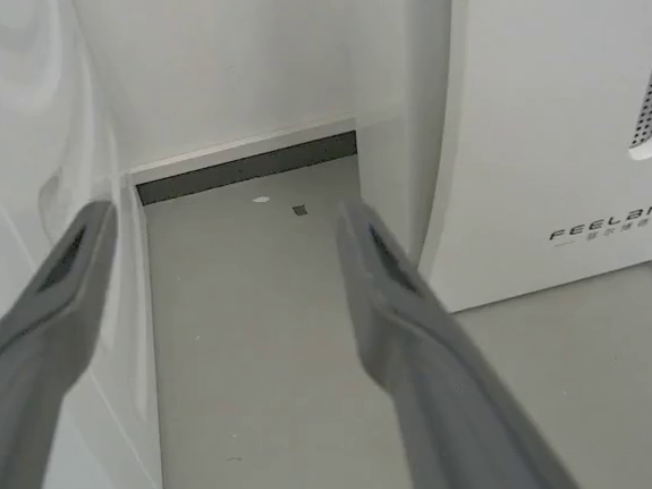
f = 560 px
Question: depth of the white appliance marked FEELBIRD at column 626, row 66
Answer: 456 millimetres.

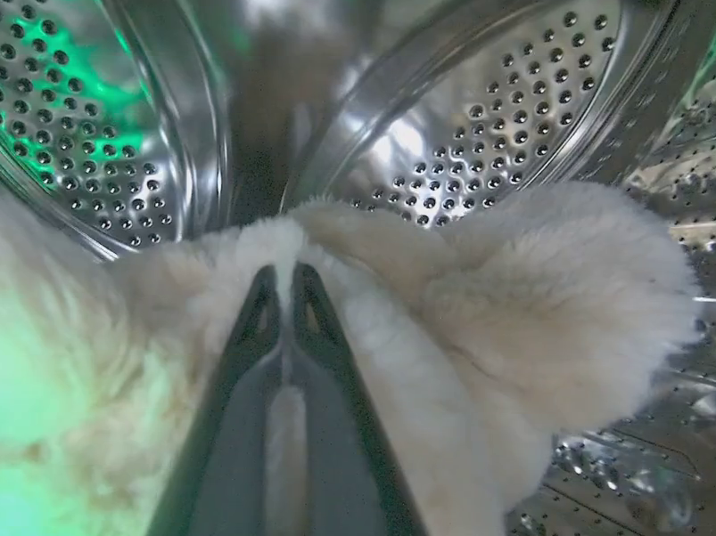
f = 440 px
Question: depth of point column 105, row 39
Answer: 268 millimetres.

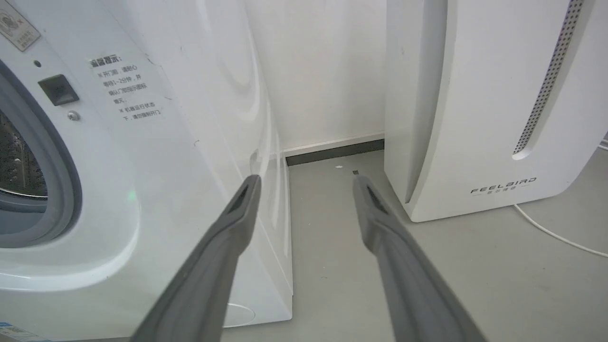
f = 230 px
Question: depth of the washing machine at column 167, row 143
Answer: 192 millimetres.

